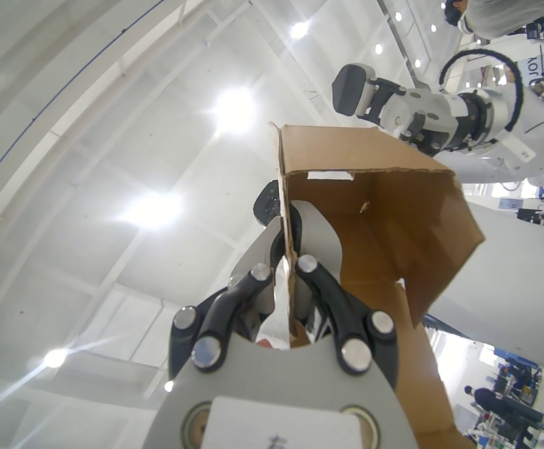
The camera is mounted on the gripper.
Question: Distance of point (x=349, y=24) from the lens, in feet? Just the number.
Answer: 12.8

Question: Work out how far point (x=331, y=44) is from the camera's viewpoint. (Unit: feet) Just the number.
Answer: 12.8

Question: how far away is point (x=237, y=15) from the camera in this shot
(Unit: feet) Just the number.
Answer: 11.5

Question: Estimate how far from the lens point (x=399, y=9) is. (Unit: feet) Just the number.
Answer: 13.5

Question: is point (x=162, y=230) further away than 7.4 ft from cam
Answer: yep

